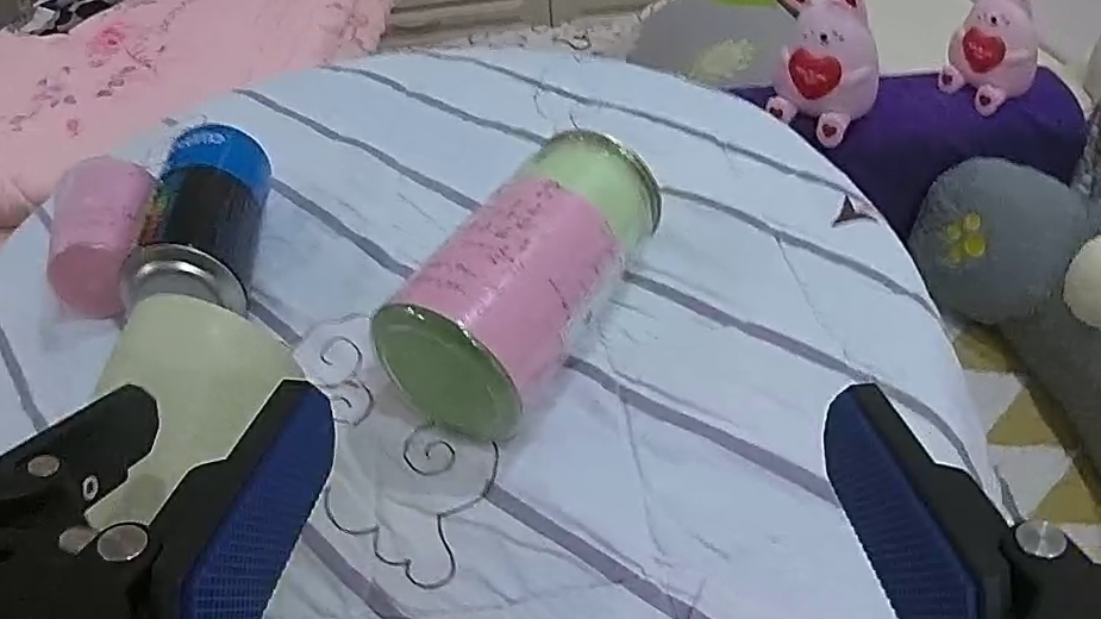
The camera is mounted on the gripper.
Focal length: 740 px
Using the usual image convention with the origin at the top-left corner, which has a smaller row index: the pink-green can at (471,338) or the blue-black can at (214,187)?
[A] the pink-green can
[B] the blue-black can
[B] the blue-black can
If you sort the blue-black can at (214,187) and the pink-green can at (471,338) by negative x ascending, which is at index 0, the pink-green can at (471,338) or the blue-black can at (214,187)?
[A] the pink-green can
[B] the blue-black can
[A] the pink-green can
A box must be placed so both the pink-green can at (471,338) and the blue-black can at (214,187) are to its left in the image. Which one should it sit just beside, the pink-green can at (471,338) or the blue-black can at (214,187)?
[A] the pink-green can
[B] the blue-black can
[A] the pink-green can
